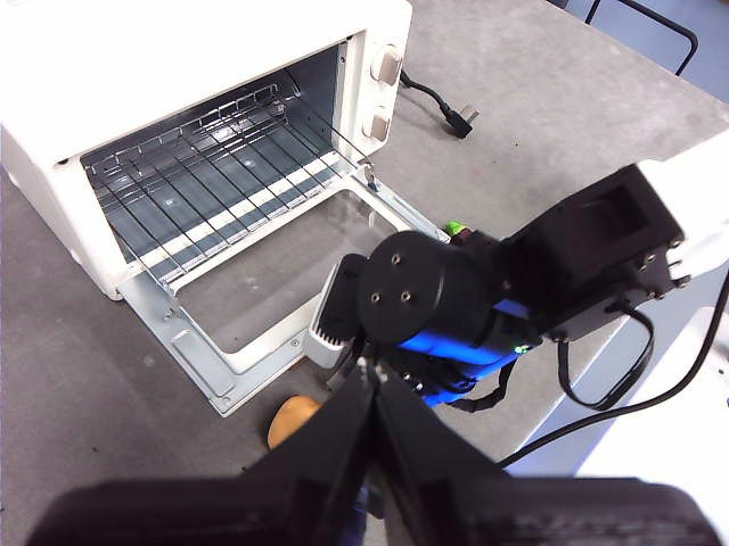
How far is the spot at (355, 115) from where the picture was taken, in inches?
22.1 inches
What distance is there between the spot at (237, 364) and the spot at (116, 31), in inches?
11.5 inches
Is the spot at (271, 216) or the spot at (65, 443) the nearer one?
The spot at (65, 443)
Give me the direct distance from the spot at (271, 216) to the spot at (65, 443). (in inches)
10.9 inches
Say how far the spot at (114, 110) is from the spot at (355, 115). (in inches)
10.2 inches
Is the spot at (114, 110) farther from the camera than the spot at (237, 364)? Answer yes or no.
No
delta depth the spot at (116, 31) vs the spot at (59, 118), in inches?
2.6 inches
